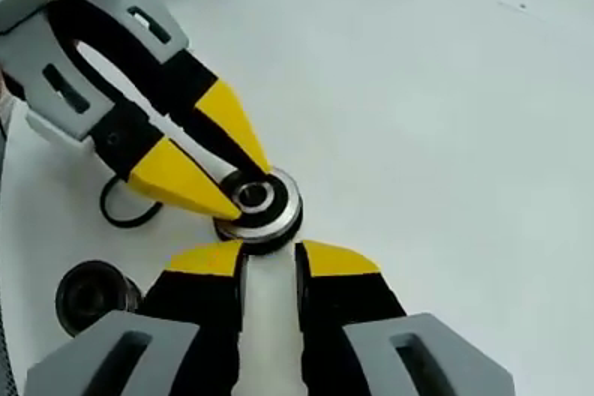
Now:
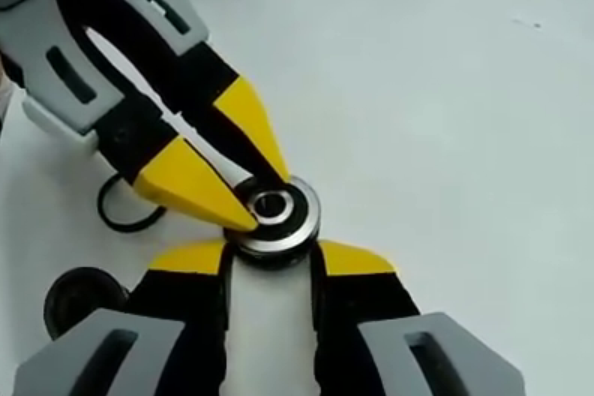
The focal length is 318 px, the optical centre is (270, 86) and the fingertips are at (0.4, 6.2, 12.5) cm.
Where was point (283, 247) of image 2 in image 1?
[265, 233]
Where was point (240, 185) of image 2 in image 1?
[226, 178]
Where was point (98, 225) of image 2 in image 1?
[102, 223]
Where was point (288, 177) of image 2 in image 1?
[269, 169]
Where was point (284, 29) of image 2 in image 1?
[267, 26]
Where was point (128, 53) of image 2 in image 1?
[117, 63]
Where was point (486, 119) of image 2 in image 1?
[469, 104]
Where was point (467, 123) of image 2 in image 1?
[449, 110]
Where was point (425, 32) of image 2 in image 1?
[407, 20]
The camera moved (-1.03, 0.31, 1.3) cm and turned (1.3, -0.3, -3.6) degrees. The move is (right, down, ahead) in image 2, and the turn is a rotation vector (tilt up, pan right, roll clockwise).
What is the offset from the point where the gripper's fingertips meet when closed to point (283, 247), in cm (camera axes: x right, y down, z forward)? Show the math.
Match in image 1: (265, 233)
Lens distortion: too large to triangulate
Depth ≈ 11.0 cm
Right of the camera ≈ 0.5 cm
Down from the camera ≈ 6.1 cm
From the fingertips = (right, down, depth) - fingertips = (0.5, 6.1, 11.0) - (0.4, 6.2, 12.5) = (0.1, -0.1, -1.5) cm
Is that point where the fingertips would close? yes
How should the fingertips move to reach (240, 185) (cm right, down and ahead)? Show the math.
Match in image 1: (226, 178)
Lens distortion: small
Without the rotation = (226, 178) rotated by (-1.3, 0.3, 3.6) degrees = (221, 183)
Disparity in x = 221 - 240 = -19 px
Pixels from centre = 221 - 270 = -49 px
Depth = (focal length * move right - pixels from centre * move ahead) / disparity = (318 * (-1.03) - (-49) * 1.3) / (-19) = (-327.54 - (-63.7)) / (-19) = -263.84 / (-19) = 13.9 cm
Right of the camera ≈ -1.4 cm
Down from the camera ≈ 4.5 cm
From the fingertips = (right, down, depth) - fingertips = (-1.4, 4.5, 13.9) - (0.4, 6.2, 12.5) = (-1.8, -1.7, 1.4) cm
Is that point where the fingertips would close? maybe
